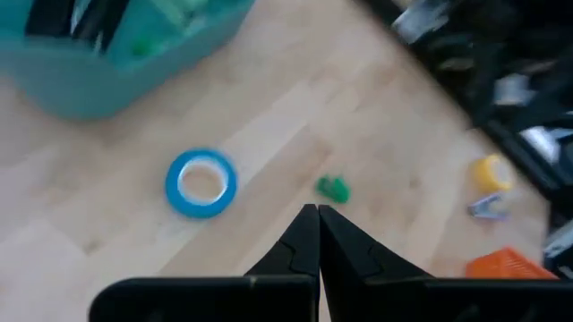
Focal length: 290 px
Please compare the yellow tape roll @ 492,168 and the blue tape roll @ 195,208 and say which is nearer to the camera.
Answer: When the yellow tape roll @ 492,168 and the blue tape roll @ 195,208 are compared by distance to the camera, the closer is the blue tape roll.
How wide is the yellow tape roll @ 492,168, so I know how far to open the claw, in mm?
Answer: The yellow tape roll @ 492,168 has a width of 64 millimeters.
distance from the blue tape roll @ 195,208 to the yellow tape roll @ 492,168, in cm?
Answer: The distance of the blue tape roll @ 195,208 from the yellow tape roll @ 492,168 is about 45.5 centimeters.
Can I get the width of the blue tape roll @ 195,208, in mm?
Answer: To fit around the blue tape roll @ 195,208, the fingers should spread 63 millimeters.
